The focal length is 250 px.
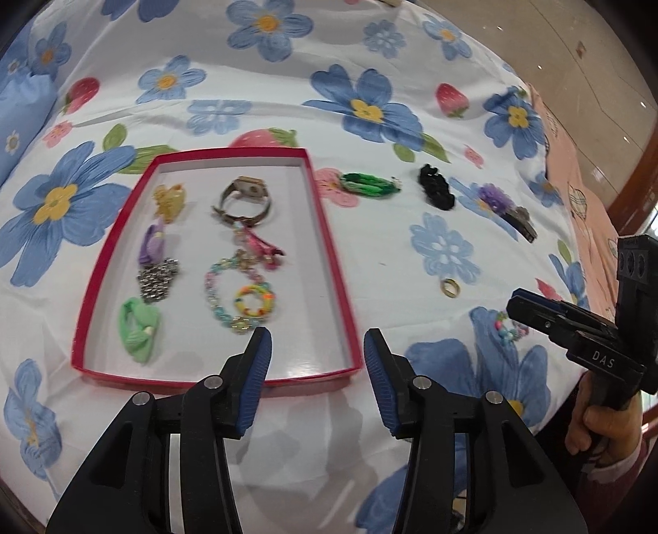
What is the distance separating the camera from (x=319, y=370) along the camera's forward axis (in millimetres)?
175

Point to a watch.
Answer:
(244, 196)

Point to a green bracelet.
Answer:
[368, 185]

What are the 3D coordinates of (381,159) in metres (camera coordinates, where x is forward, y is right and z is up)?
(0.374, 0.104, 0.179)

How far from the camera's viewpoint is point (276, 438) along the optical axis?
0.13 metres

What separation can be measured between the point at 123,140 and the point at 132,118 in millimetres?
58

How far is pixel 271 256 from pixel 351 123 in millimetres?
348

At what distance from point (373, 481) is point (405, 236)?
0.25 metres

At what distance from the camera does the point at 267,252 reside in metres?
0.21

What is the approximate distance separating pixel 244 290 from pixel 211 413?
14.7cm

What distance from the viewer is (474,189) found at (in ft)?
1.42

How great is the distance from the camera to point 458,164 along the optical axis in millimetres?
488

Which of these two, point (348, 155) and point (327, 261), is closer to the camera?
point (327, 261)

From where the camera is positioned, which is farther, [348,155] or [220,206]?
[348,155]

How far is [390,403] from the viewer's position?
0.07 metres

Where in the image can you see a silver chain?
(158, 277)

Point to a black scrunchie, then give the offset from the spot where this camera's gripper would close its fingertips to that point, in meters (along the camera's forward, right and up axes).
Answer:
[436,187], offset (0.204, 0.178, 0.159)

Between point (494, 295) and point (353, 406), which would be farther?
point (494, 295)

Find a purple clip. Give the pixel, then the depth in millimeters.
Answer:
(503, 205), 394 millimeters

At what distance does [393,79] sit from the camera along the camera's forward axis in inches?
18.50

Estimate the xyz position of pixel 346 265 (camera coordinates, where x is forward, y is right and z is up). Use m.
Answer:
(0.244, 0.029, 0.005)

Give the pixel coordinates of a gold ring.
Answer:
(448, 286)

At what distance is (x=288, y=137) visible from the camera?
14.00 inches
